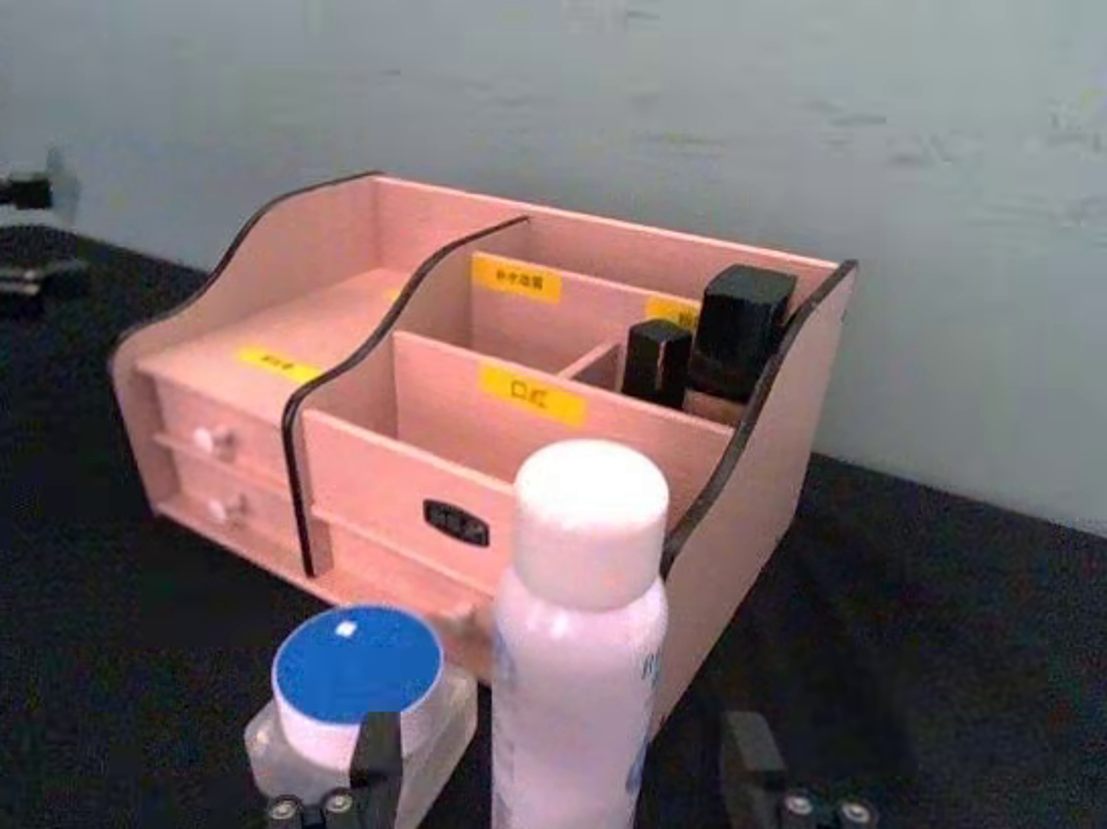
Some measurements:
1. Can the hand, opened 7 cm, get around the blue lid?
Yes.
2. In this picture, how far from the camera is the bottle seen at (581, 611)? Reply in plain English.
I'd estimate 18.0 cm.
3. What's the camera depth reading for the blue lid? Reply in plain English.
About 25.3 cm from the camera.
